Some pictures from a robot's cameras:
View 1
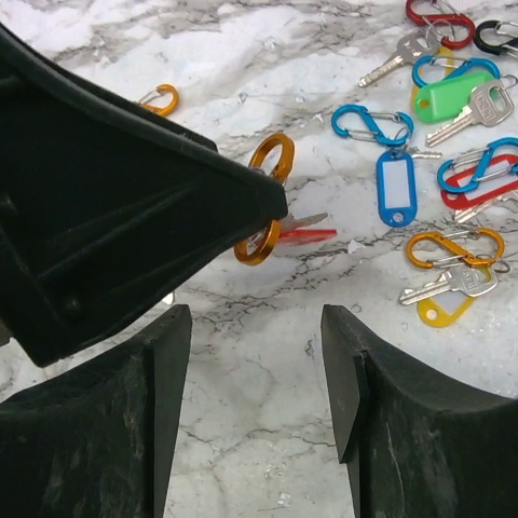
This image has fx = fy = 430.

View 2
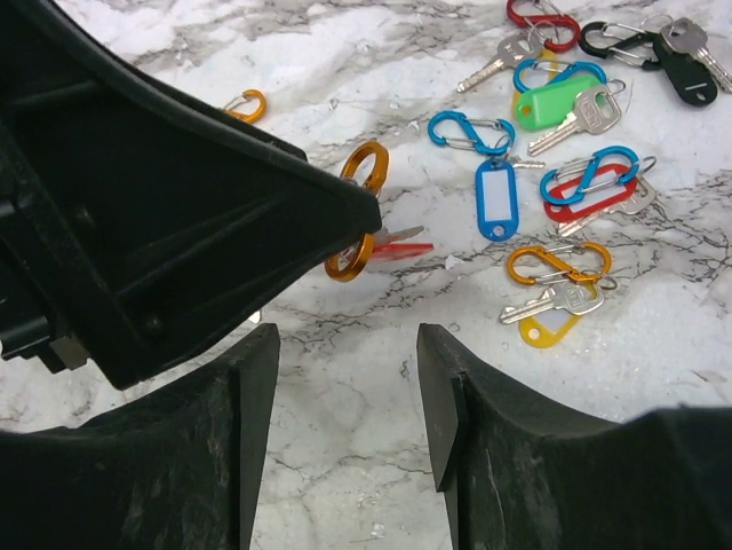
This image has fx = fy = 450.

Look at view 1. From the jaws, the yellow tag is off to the right as seen in the photo.
